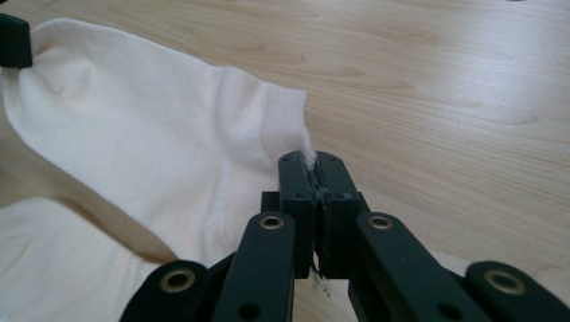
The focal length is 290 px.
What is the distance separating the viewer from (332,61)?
237mm

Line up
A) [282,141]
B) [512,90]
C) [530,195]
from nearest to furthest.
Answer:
[282,141] < [530,195] < [512,90]

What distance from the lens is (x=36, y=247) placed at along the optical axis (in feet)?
0.582

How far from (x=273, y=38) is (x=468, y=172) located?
192mm

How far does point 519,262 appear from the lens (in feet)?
0.461

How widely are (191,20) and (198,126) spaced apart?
0.197m

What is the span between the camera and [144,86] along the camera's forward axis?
0.168 meters

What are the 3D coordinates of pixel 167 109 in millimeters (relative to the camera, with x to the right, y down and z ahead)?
(-65, -30, 164)

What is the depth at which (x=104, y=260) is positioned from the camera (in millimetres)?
166

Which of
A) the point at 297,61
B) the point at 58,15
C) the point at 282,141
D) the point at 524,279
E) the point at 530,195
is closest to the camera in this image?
the point at 524,279

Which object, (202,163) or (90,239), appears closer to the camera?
(202,163)

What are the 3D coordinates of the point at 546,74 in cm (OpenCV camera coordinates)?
(18.2, -6.1, 20.1)

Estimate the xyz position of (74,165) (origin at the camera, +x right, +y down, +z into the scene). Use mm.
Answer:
(-111, 2, 154)

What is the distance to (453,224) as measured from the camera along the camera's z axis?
154mm

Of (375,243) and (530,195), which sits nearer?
(375,243)

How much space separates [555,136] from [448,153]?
0.065 meters

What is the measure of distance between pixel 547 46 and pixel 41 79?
33.8 centimetres

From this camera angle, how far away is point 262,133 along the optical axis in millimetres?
136

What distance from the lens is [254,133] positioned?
0.452 feet

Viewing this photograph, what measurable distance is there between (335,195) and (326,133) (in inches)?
4.77

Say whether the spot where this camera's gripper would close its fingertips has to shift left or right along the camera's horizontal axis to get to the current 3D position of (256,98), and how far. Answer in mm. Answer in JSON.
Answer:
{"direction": "left", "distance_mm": 23}

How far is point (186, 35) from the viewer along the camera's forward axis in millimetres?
285

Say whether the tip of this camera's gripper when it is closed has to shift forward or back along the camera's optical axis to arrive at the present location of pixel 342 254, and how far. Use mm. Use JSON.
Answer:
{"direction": "back", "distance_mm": 32}

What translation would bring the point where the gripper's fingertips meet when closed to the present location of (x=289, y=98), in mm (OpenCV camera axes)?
(-6, -40, 33)

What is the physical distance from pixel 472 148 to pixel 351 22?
0.510ft

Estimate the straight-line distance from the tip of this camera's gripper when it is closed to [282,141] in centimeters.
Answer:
2.7

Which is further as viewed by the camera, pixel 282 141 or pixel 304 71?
pixel 304 71
